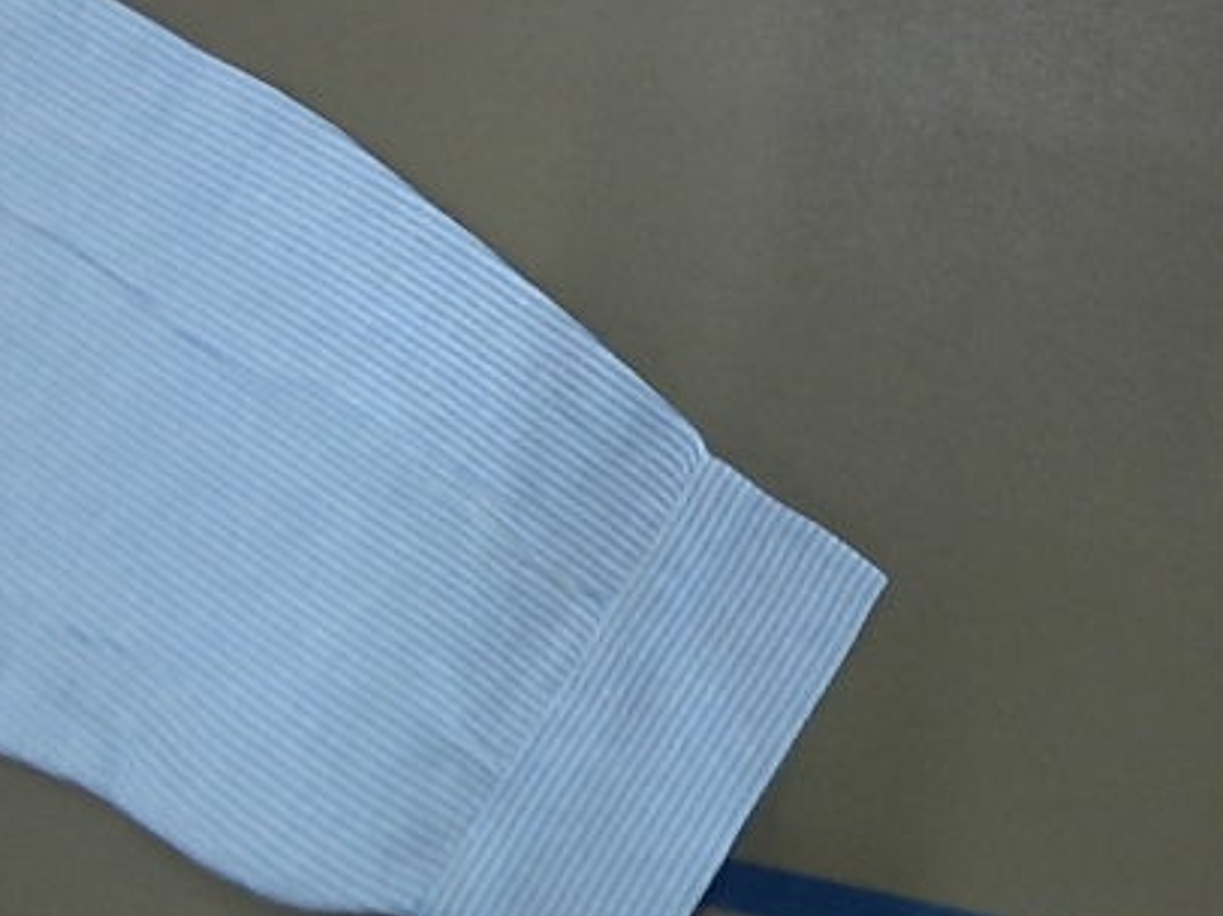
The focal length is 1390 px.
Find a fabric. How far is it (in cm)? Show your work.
Pixel: (200, 489)
Edge pixels: (1, 753), (354, 146)
Span in the image = sqrt((354 - 1)^2 + (753 - 146)^2) = 702 px
True span ≈ 14.4 cm
Distance = focal length * true span / span in the image = 1390 * 14.4 / 702 = 28.5 cm
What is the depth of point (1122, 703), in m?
0.271
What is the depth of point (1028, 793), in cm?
27.0
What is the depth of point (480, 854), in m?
0.268
